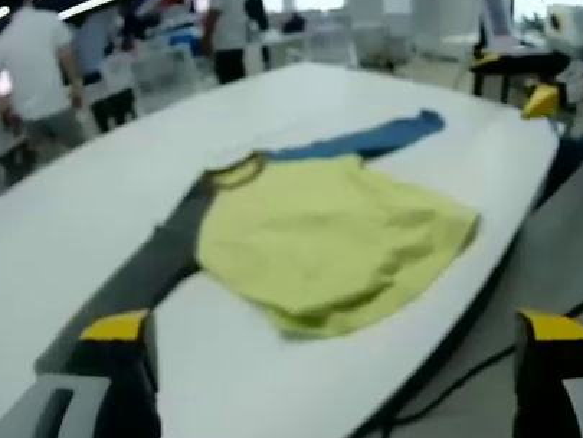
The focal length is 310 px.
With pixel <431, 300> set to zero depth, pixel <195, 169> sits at thirteen inches.
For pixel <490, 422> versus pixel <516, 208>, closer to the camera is pixel <490, 422>.
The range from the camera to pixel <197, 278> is sixteen inches.
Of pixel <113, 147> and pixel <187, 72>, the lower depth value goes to pixel <113, 147>.
